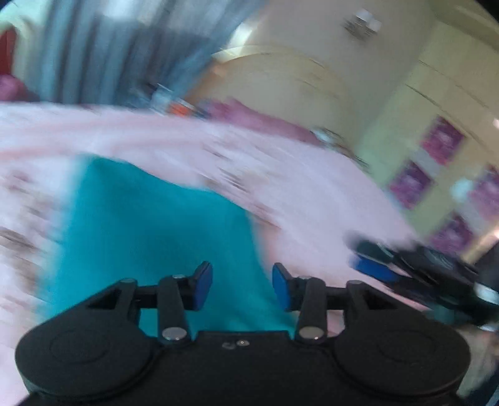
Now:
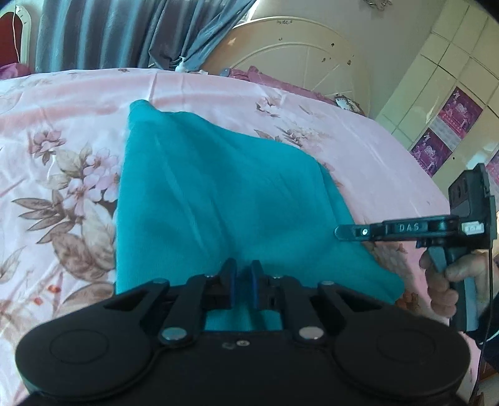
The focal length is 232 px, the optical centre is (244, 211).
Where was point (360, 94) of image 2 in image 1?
[341, 125]
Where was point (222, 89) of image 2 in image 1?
[177, 131]
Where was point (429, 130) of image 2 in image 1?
[409, 159]
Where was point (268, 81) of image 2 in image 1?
[247, 113]
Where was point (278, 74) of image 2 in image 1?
[258, 106]
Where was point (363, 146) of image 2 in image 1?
[319, 184]
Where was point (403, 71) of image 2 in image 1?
[385, 101]
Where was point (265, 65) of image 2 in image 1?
[245, 97]
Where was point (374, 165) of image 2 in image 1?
[325, 204]
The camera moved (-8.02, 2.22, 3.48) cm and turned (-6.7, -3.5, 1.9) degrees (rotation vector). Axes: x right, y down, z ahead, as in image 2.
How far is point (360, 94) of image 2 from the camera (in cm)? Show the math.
Same point in image 1: (341, 125)
Lens distortion: too large to triangulate
Depth by eye ≈ 189.7 cm
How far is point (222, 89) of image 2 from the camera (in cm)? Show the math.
Same point in image 1: (177, 131)
Lens distortion: too large to triangulate
Depth by eye ≈ 42.0 cm
